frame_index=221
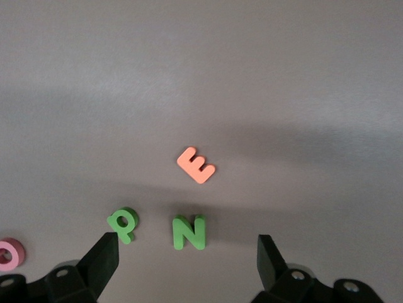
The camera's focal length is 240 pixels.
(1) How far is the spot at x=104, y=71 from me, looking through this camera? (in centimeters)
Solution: Maybe 21.6 cm.
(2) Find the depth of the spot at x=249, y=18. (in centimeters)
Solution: The camera is 20.2 cm from the spot at x=249, y=18.
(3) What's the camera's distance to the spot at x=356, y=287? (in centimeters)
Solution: The depth is 9.5 cm.
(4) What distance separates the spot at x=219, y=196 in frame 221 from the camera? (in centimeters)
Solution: The spot at x=219, y=196 in frame 221 sits about 22.8 cm away.
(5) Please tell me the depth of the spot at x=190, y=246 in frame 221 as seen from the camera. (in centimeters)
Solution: Roughly 23.7 cm from the viewpoint.
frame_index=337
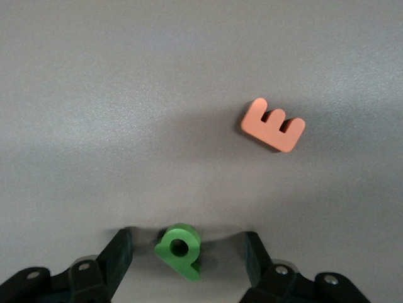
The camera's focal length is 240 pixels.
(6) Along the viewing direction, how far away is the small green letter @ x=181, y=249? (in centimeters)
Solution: 15.0 cm, roughly.
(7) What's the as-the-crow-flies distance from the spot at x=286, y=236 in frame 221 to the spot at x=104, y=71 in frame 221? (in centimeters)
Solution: Estimated: 22.5 cm.
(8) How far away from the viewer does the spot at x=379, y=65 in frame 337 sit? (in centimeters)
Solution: Depth: 13.5 cm.
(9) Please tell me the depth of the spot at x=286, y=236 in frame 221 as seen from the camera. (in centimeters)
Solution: Maybe 23.0 cm.
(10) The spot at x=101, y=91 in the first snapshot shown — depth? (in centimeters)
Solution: 21.9 cm, roughly.
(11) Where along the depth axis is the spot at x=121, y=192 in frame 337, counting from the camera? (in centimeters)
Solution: It's 14.9 cm away.
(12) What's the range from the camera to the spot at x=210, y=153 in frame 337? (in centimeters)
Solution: 14.5 cm.
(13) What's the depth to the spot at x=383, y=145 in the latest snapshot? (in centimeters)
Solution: Approximately 14.0 cm.
